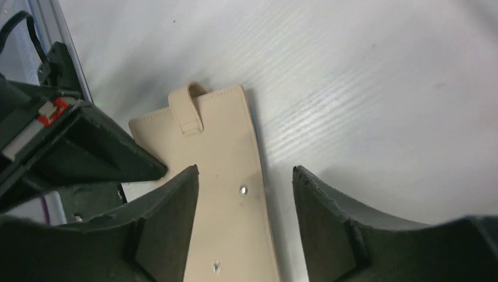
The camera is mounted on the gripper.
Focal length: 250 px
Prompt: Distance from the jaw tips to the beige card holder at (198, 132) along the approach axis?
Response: about 5.5 centimetres

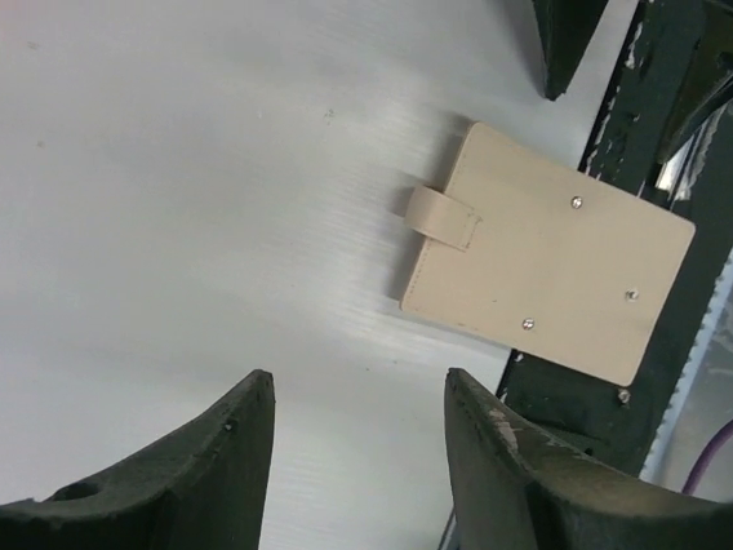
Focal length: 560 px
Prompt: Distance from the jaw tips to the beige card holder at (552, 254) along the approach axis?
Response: about 14.1 centimetres

